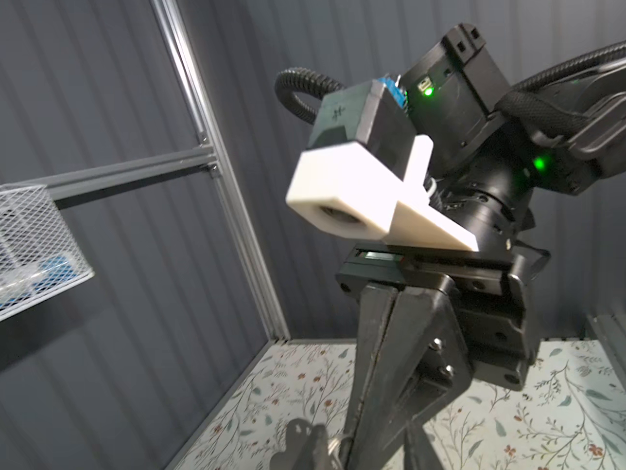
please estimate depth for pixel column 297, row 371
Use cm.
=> approximately 70.9 centimeters
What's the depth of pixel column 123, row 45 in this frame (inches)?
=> approximately 25.9 inches
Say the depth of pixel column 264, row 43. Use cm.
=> approximately 67.6 centimeters
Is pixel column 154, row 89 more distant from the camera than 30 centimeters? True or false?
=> true
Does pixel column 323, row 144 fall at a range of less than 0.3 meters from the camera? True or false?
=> true
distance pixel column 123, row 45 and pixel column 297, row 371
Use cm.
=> approximately 66.1 centimeters
